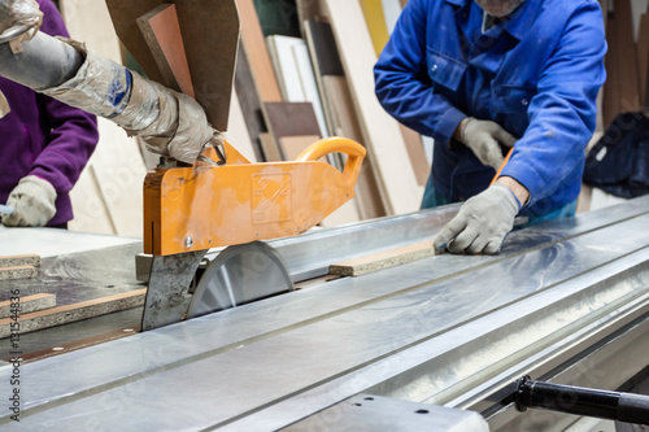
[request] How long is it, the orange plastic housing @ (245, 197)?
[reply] 0.4 m
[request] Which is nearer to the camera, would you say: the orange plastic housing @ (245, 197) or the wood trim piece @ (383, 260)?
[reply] the orange plastic housing
